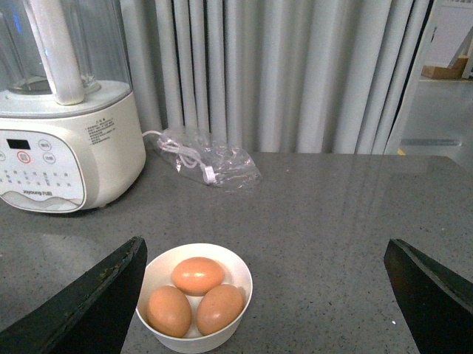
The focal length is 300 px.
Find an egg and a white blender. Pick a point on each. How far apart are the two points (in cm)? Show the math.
Egg: pixel (170, 313), depth ≈ 27.5 cm
White blender: pixel (72, 154), depth ≈ 39.1 cm
Offset across the image ≈ 22.4 cm
Depth offset = 39.1 − 27.5 = 11.6 cm
Distance = √(offset across the image² + depth offset²) = √(22.4² + 11.6²) = 25.2 cm
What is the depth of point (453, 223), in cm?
45.5
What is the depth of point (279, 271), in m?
0.373
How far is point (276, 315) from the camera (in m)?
0.319
